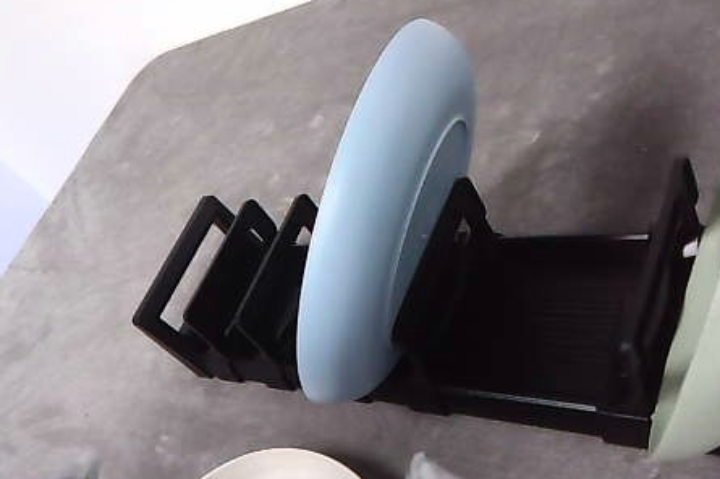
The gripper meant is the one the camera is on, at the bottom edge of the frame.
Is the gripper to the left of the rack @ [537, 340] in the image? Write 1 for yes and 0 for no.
1
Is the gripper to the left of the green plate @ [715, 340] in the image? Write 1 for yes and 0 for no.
1
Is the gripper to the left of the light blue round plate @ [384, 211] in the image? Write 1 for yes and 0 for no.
1
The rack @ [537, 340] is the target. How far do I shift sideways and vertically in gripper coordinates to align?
right by 15.3 cm / down by 7.4 cm
